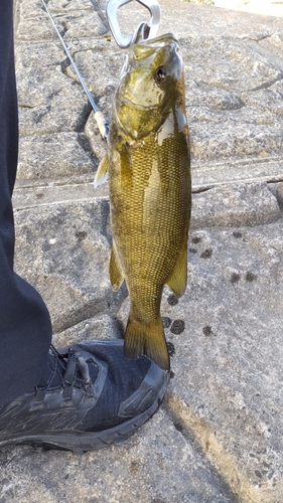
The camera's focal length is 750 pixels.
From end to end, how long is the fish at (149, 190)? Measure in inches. Looks like 12.6 in.
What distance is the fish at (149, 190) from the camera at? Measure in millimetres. 764 mm.
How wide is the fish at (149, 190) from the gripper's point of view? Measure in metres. My estimate is 0.096 m.
